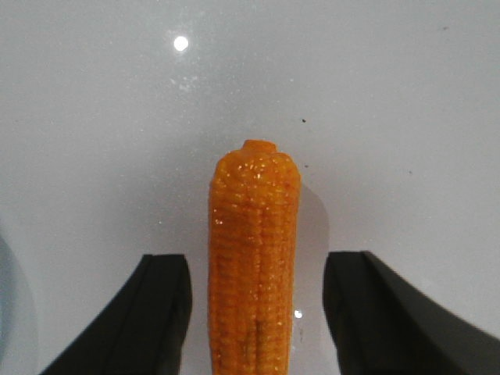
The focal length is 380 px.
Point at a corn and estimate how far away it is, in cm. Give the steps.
Location: (255, 183)
Edges: (209, 257), (294, 257)
Span in pixels = 294 - 209 = 85 px
Actual span ≈ 4.1 cm
Distance from the camera = focal length · actual span / span in pixels = 380 · 4.1 / 85 = 18.3 cm
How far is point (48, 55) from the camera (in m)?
0.258
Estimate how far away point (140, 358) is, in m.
0.073
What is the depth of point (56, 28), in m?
0.259
